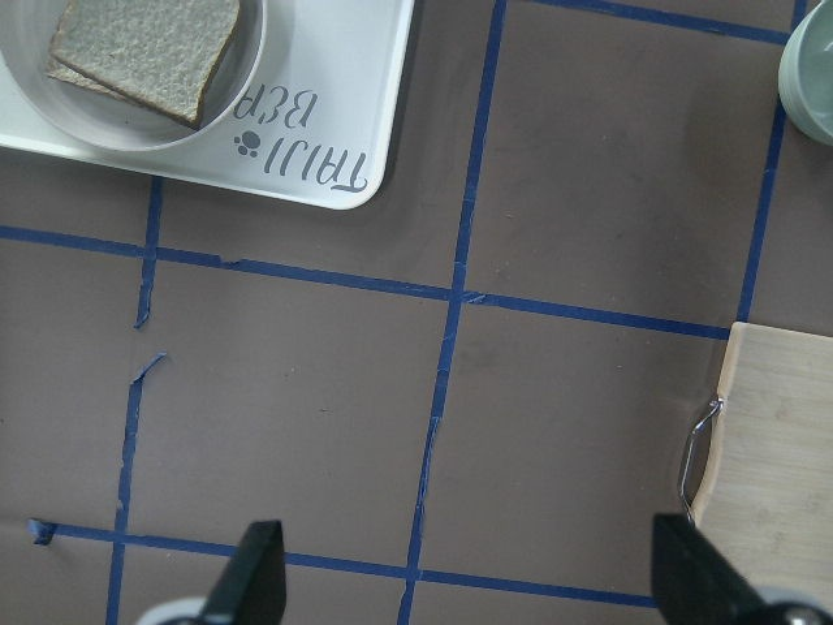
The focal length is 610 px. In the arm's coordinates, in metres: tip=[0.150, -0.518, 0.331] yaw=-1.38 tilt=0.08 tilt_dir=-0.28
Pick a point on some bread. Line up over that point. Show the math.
Bread: pixel (145, 39)
Where the gripper would land: (421, 367)
Gap right in the image ≈ -0.190 m
Gap up in the image ≈ 0.244 m
Image right, in the arm's axes = (cos(yaw), sin(yaw)) = (cos(-1.38), sin(-1.38)) = (0.190, -0.982)
Image up, in the arm's axes = (-sin(yaw), cos(yaw)) = (0.982, 0.190)
Move = gap right · image right + gap up · image up = -0.190 · (0.190, -0.982) + 0.244 · (0.982, 0.190) = (0.204, 0.233) m
New position = tip + move = (0.150, -0.518) + (0.204, 0.233) = (0.354, -0.285) m
Distance to move = √(0.204² + 0.233²) = 0.310 m
Lined up before moving (within 0.02 m)? 0.310 ≥ 0.02, so no
